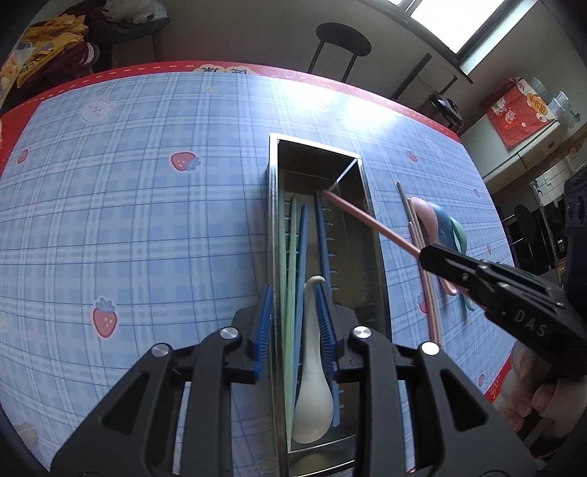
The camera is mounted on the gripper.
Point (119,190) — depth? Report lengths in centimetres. Around 15.8 centimetres.
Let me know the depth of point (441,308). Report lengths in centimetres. Looks like 23.8 centimetres.
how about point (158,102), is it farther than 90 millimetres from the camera Yes
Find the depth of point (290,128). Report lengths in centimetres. Close to 25.6 centimetres.
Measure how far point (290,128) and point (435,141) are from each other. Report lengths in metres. That's roughly 0.390 metres.
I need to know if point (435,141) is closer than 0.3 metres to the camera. No
